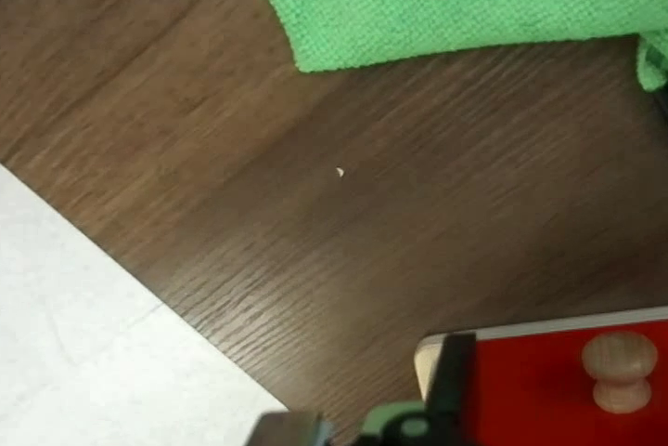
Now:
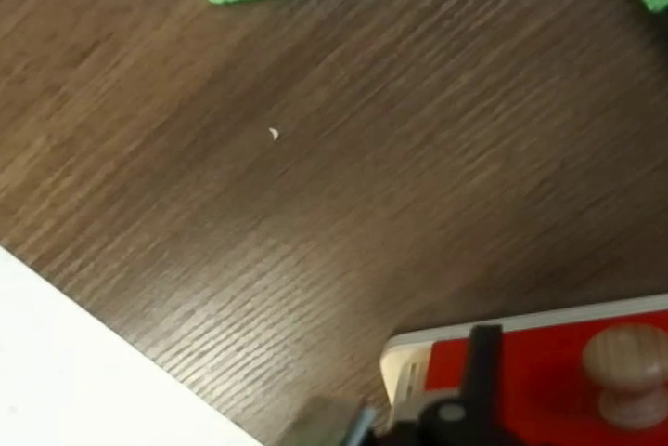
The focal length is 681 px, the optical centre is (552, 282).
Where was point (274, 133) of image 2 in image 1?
[340, 172]
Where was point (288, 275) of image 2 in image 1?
[341, 286]
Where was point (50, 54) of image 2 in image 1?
[166, 105]
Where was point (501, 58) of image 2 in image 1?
[525, 119]
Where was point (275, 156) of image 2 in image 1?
[339, 190]
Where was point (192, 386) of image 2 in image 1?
[254, 374]
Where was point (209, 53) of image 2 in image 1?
[293, 108]
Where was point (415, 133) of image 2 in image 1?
[453, 175]
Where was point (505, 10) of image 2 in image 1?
[530, 83]
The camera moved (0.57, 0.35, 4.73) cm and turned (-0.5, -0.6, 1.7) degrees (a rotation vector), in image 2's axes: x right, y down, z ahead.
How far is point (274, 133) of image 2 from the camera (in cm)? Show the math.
Match in image 1: (340, 172)
Lens distortion: small
Corrected for the turn = (340, 172) rotated by (0.5, 0.6, -1.7) degrees = (344, 172)
Disparity in x = 344 - 274 = 70 px
Pixels from centre = 344 - 552 = -208 px
Depth = (focal length · move right - pixels from centre · move ahead) / disparity = (681 · 0.57 - (-208) · 4.73) / 70 = (388.17 - (-983.84)) / 70 = 1372.01 / 70 = 19.6 cm
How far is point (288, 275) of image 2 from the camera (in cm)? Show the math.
Match in image 1: (341, 286)
Lens distortion: small
Corrected for the turn = (341, 286) rotated by (0.5, 0.6, -1.7) degrees = (349, 286)
Disparity in x = 349 - 288 = 61 px
Pixels from centre = 349 - 552 = -203 px
Depth = (focal length · move right - pixels from centre · move ahead) / disparity = (681 · 0.57 - (-203) · 4.73) / 61 = (388.17 - (-960.19)) / 61 = 1348.36 / 61 = 22.1 cm
